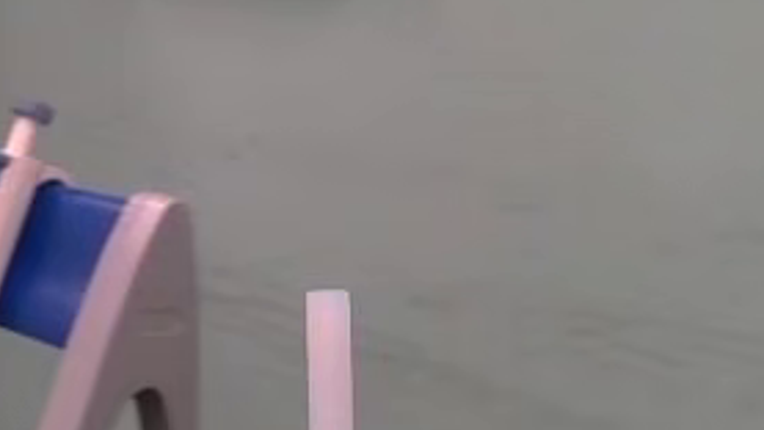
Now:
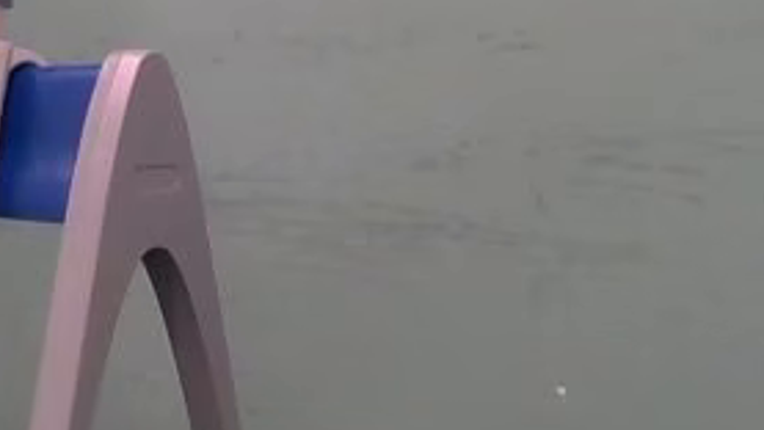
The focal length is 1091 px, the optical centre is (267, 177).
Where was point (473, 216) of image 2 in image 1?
[454, 361]
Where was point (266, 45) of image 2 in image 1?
[282, 154]
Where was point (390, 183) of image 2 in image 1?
[380, 312]
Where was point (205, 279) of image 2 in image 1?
[189, 418]
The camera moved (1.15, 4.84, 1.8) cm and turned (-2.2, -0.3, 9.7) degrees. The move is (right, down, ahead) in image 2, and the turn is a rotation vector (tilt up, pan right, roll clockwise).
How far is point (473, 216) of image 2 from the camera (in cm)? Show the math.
In image 1: (454, 361)
Lens distortion: small
With the camera's turn undone = (454, 361) rotated by (2.2, 0.3, -9.7) degrees = (484, 284)
Shift in y = 284 - 216 = 68 px
Pixels from centre = 284 - 177 = 107 px
Depth = (focal length · move down - pixels from centre · move ahead) / shift = (1091 · 4.84 - 107 · 1.8) / 68 = (5280.44 - 192.6) / 68 = 5087.84 / 68 = 74.8 cm
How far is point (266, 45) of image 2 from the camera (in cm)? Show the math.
In image 1: (282, 154)
Lens distortion: small
With the camera's turn undone = (282, 154) rotated by (2.2, 0.3, -9.7) degrees = (280, 110)
Shift in y = 110 - 45 = 65 px
Pixels from centre = 110 - 177 = -67 px
Depth = (focal length · move down - pixels from centre · move ahead) / shift = (1091 · 4.84 - (-67) · 1.8) / 65 = (5280.44 - (-120.6)) / 65 = 5401.04 / 65 = 83.1 cm
